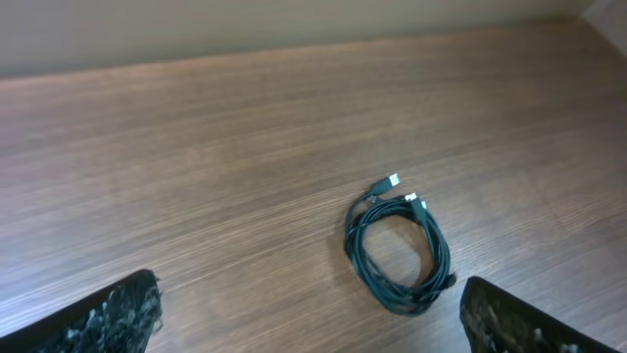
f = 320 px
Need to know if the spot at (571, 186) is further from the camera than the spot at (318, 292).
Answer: yes
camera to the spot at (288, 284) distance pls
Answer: 310 mm
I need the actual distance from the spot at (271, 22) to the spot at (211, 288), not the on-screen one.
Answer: 353 mm
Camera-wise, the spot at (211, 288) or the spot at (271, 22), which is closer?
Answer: the spot at (211, 288)
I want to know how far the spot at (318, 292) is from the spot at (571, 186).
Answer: 411 mm
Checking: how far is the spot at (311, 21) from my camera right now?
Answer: 464 mm
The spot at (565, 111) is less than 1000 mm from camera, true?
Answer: yes
